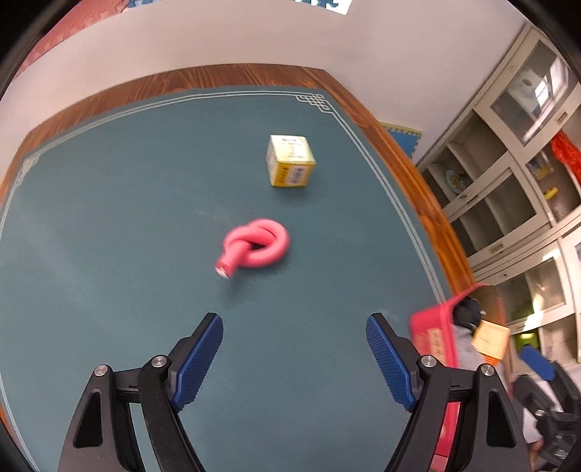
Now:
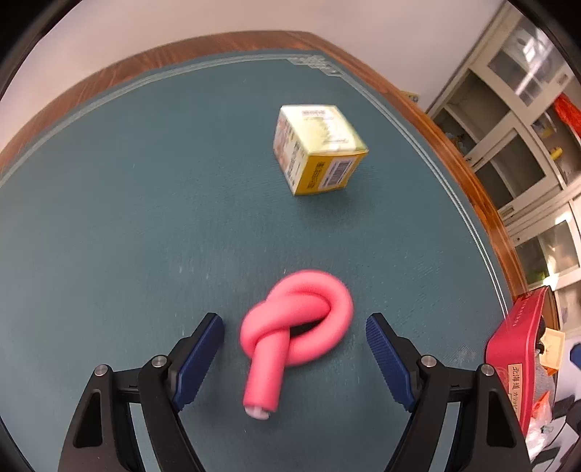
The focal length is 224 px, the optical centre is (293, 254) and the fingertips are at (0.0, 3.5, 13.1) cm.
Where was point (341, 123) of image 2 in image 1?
[303, 146]
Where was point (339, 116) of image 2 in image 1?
[304, 142]
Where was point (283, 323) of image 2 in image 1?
[245, 238]
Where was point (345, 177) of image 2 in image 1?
[304, 179]
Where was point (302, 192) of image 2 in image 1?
[277, 184]
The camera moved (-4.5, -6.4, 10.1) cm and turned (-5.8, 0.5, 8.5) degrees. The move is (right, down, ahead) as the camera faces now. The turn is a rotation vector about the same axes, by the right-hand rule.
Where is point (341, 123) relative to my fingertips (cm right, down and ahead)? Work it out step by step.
Same point in image 1: (303, 146)
Lens distortion: too large to triangulate
Depth ≈ 13.7 cm
Right of the camera ≈ 3.4 cm
Down from the camera ≈ -9.4 cm
Offset = (right, down, depth) - fingertips = (3.4, -9.4, 13.7) - (0.0, 3.5, 13.1) = (3.4, -12.9, 0.6) cm
Would closing now pinch that exact spot? no
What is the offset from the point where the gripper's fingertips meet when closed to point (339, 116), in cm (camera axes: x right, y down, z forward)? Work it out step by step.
Same point in image 1: (304, 142)
Lens distortion: too large to triangulate
Depth ≈ 14.0 cm
Right of the camera ≈ 3.4 cm
Down from the camera ≈ -10.2 cm
Offset = (right, down, depth) - fingertips = (3.4, -10.2, 14.0) - (0.0, 3.5, 13.1) = (3.4, -13.7, 0.9) cm
Would closing now pinch that exact spot? no
